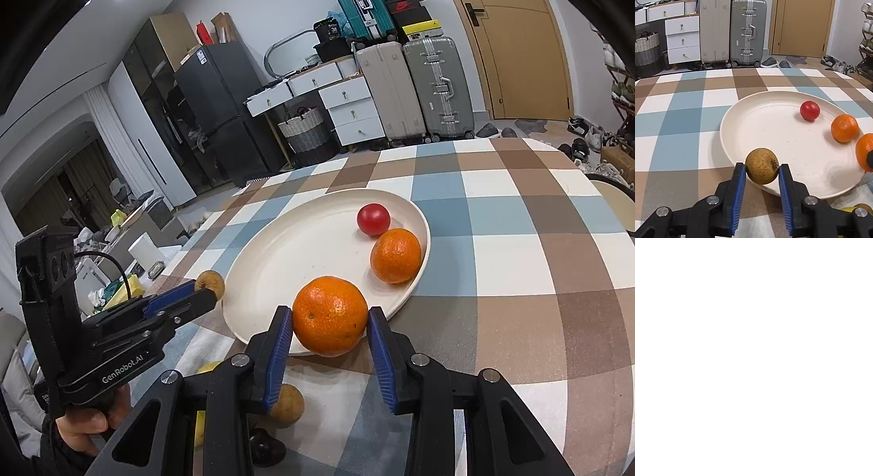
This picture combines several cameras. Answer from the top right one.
- the red tomato located at x=809, y=110 physical width: 3.7 centimetres
- the small brown fruit located at x=762, y=166 z distance from camera: 12.0 centimetres
- depth to the checked tablecloth located at x=658, y=145: 22.4 centimetres
